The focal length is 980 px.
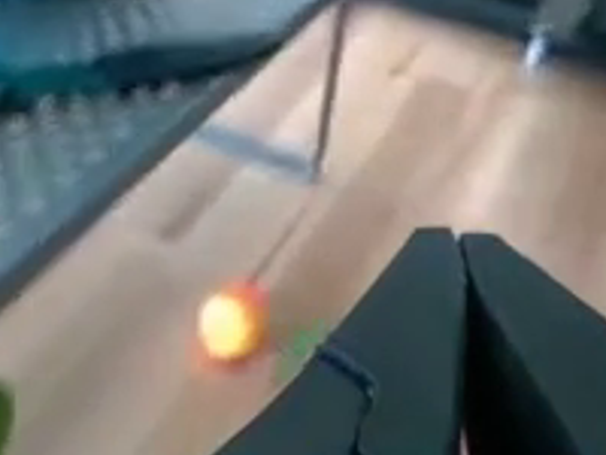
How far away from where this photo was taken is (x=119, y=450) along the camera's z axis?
41.5 centimetres

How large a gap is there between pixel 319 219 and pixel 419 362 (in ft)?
1.540

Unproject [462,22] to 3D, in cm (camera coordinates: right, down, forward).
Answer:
(12.5, -16.0, 75.1)

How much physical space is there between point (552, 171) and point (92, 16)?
0.324 meters

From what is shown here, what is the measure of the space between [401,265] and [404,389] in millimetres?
26

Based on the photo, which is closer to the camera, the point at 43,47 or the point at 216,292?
the point at 43,47

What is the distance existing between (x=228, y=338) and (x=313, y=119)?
21.5 cm

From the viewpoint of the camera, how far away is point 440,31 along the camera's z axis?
0.738 m

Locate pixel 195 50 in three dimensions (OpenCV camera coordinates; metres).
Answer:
(-0.042, -0.070, 0.385)

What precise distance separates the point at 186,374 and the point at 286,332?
0.053 meters

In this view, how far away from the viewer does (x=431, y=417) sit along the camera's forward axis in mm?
67

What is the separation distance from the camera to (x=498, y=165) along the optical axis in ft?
1.994

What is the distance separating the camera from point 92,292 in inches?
19.04

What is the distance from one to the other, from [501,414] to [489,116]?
1.917ft

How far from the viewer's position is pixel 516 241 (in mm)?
549

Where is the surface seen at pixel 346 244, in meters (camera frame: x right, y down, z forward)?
(0.024, 0.008, 0.531)

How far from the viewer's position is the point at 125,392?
1.437 ft

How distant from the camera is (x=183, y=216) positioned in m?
0.534

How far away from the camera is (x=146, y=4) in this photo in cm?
41.3
